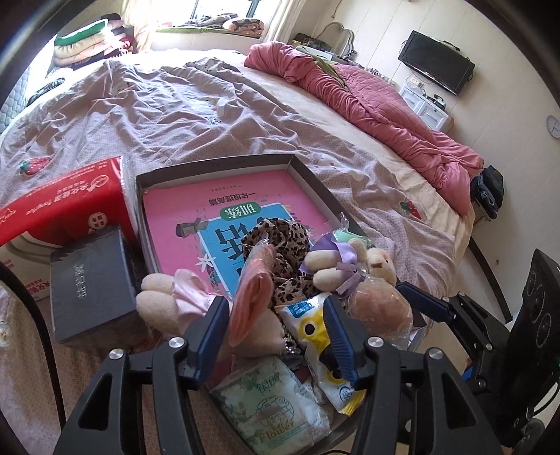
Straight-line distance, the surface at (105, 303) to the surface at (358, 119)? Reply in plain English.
About 827 mm, straight-line.
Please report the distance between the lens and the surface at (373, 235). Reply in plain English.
Depth: 290 mm.
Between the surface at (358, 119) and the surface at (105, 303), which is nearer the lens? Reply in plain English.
The nearer one is the surface at (105, 303).
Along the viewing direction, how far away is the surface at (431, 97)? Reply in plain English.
Depth: 1329 mm.
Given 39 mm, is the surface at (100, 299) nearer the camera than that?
No.
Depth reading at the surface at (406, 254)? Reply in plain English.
About 286 mm from the camera.
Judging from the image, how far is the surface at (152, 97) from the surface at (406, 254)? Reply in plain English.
That's roughly 626 mm.
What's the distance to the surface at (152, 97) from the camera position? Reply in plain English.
About 361 mm.
